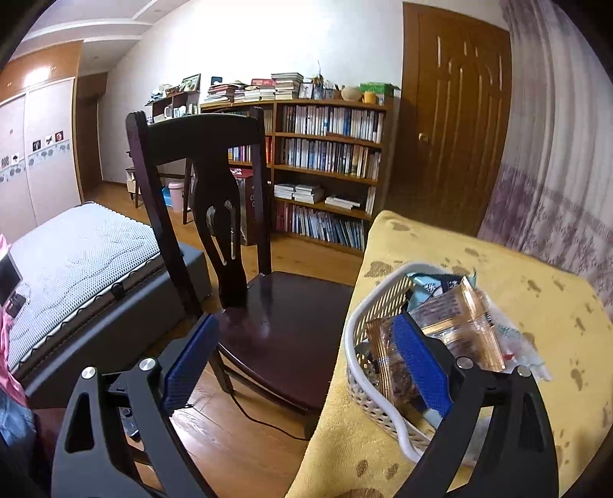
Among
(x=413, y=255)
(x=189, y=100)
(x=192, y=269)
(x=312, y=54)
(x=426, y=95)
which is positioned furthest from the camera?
(x=189, y=100)

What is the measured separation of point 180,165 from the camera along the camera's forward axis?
227.5cm

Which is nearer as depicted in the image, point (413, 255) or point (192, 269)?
point (413, 255)

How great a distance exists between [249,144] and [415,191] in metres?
1.419

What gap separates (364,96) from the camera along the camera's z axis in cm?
125.3

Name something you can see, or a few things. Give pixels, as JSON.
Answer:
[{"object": "basket", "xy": [358, 330]}]

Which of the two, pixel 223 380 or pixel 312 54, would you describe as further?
pixel 312 54

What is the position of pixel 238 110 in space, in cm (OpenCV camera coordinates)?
(-56.6, -120.5, 170.4)

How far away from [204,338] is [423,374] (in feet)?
0.306

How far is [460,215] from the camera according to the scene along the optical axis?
150.5cm

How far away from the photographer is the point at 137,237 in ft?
3.352

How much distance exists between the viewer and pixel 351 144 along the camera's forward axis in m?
1.483

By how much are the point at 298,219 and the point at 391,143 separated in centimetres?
95.3

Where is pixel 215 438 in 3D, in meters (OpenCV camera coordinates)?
(-0.321, 0.675, 0.601)

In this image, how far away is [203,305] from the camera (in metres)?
1.198

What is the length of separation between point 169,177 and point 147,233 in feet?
5.831

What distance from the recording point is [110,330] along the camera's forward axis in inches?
25.51

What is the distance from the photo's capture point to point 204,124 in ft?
1.445
